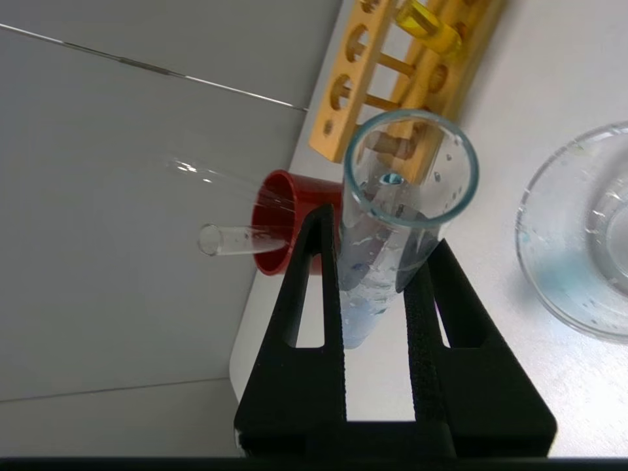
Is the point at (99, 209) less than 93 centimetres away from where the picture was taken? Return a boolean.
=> True
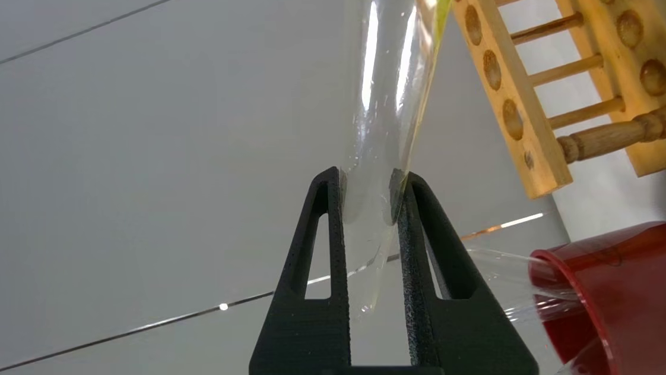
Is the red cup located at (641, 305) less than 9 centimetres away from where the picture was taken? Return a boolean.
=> False
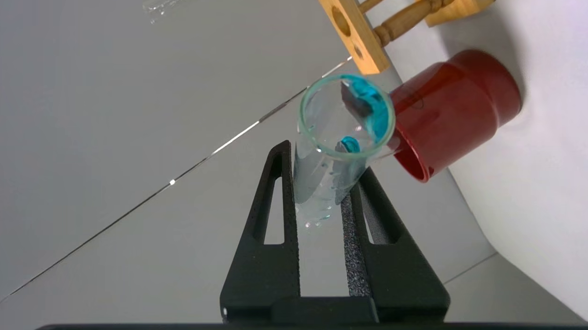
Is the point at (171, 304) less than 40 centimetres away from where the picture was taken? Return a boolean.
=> False
